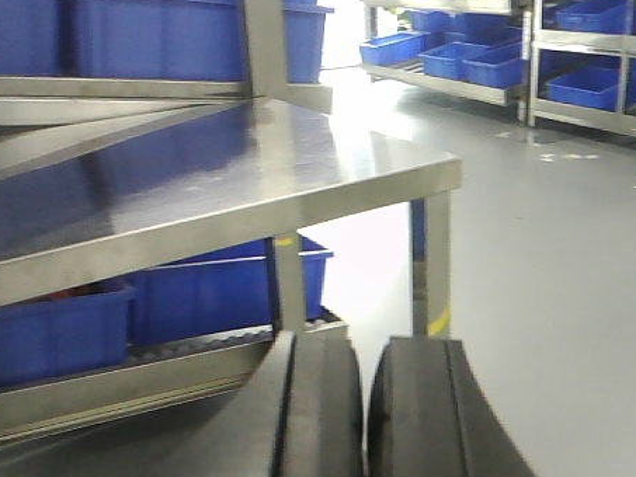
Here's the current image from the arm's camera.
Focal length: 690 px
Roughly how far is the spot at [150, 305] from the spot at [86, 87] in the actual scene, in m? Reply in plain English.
Straight-line distance, the spot at [150, 305] to the spot at [86, 87]: 0.490 meters.

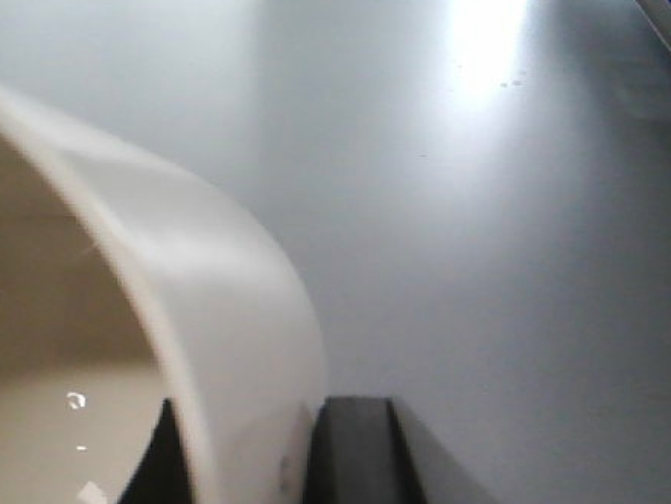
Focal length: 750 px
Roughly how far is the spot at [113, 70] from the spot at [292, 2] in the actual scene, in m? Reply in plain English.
Straight-line distance, the spot at [113, 70] to the spot at [292, 2]: 0.597 meters.

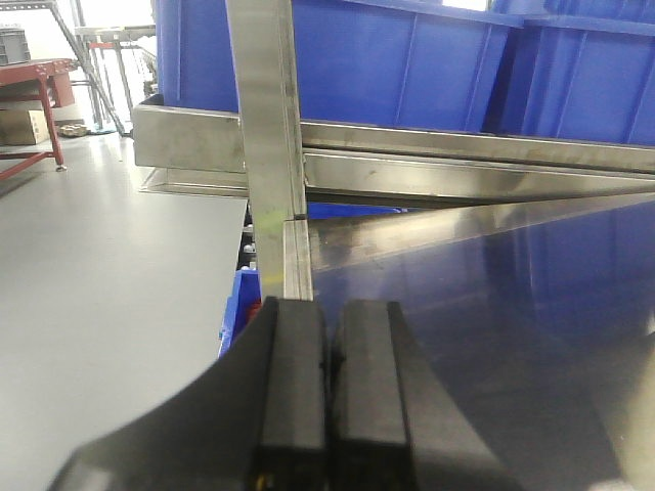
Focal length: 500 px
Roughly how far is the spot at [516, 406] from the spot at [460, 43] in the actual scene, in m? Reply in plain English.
Straight-line distance, the spot at [516, 406] to the spot at [460, 43]: 0.496 meters.

